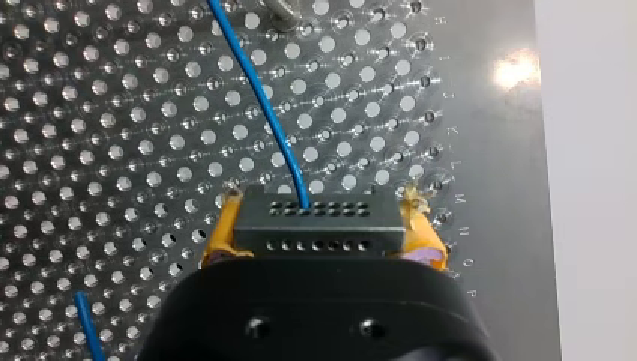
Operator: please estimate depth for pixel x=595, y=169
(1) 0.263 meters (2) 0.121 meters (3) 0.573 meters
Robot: 1
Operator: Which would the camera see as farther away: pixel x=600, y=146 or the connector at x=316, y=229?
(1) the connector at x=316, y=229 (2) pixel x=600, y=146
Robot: 2
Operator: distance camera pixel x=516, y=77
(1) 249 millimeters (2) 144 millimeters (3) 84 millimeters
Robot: 1
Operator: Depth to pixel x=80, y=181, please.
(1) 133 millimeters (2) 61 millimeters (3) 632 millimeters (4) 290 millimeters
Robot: 4
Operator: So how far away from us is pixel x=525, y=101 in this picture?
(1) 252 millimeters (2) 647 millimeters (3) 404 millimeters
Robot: 1
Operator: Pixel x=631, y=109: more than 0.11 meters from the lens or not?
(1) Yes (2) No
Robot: 1
